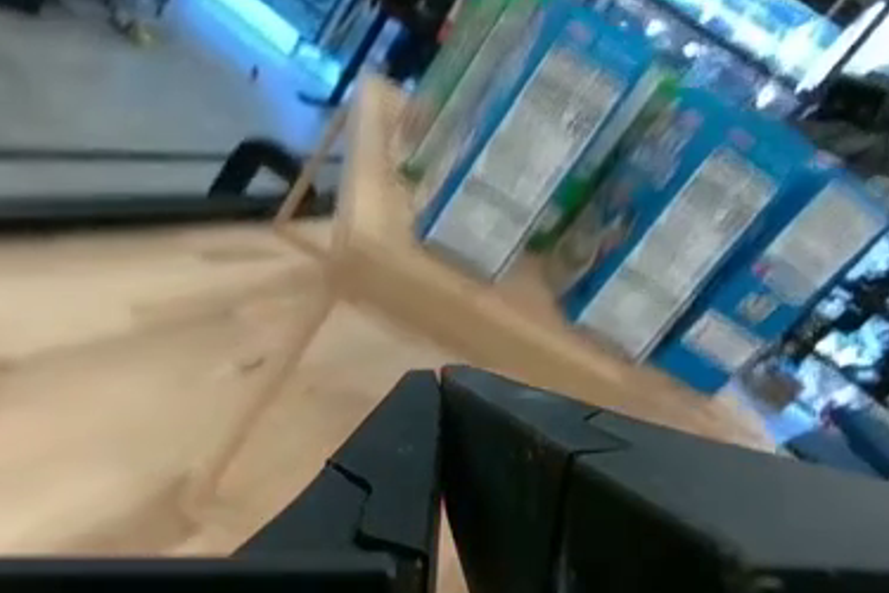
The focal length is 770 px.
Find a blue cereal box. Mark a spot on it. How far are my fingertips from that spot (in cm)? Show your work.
Where the fingertips would meet: pixel (436, 405), depth ≈ 11.0 cm
Blue cereal box: pixel (828, 219), depth ≈ 33.8 cm
Ahead = object depth - fingertip depth = 33.8 - 11.0 = 22.8 cm
Right of the fingertips ≈ 19.5 cm
Down from the fingertips ≈ -4.2 cm
Total distance = √(ahead² + right² + down²) = √(22.8² + 19.5² + (-4.2)²) = 30.3 cm
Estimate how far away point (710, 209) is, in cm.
32.6
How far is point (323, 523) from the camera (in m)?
0.062
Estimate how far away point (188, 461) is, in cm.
41.0
